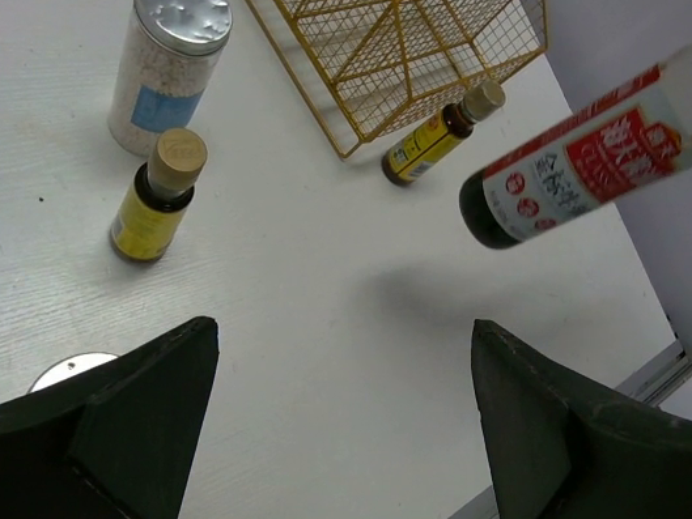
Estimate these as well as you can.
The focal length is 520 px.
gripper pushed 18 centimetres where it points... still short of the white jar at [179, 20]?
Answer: yes
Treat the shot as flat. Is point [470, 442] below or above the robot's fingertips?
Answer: below
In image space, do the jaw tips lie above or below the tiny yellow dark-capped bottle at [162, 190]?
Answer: below
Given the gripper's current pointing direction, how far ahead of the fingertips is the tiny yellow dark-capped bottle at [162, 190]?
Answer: about 14.2 centimetres
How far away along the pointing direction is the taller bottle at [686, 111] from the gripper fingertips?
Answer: about 15.6 centimetres
